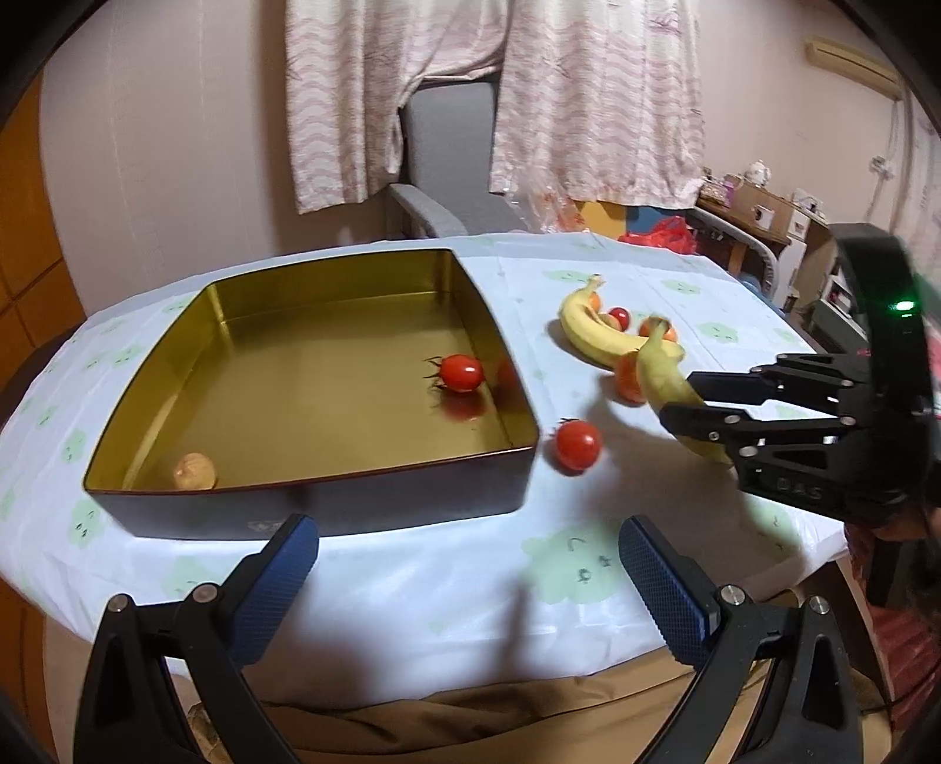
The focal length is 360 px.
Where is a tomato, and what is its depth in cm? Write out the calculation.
Location: (460, 372)
Edges: (437, 374), (483, 374)
Size in the image = 483 - 437 = 46 px
Real size ~ 3.3 cm
Distance = focal length * real size / size in the image = 360 * 3.3 / 46 = 25.8 cm
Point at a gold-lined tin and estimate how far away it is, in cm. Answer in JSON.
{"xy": [177, 377], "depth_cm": 25.0}
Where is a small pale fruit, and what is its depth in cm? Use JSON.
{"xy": [194, 471], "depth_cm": 16.9}
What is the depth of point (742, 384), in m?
0.16
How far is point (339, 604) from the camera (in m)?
0.15
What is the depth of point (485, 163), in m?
0.89
